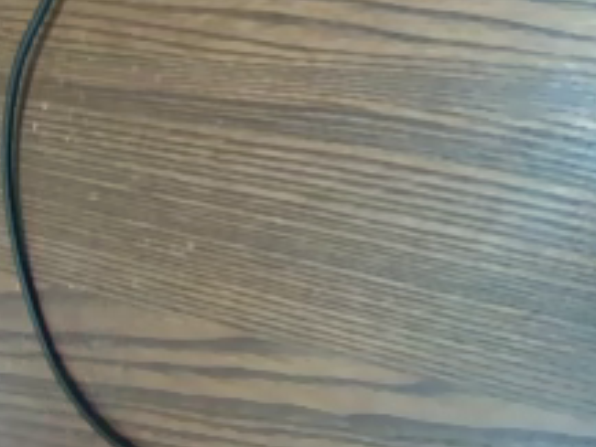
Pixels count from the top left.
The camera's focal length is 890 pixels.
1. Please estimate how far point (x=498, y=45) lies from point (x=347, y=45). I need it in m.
Around 0.056 metres, point to point.
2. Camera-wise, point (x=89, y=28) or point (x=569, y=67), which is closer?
Point (x=569, y=67).
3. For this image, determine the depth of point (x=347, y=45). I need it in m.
About 0.320 metres.
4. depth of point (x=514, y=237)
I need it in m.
0.298 metres, roughly.
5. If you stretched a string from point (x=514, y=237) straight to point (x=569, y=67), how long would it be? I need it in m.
Roughly 0.059 metres.
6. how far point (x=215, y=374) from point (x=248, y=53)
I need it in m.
About 0.127 metres apart.
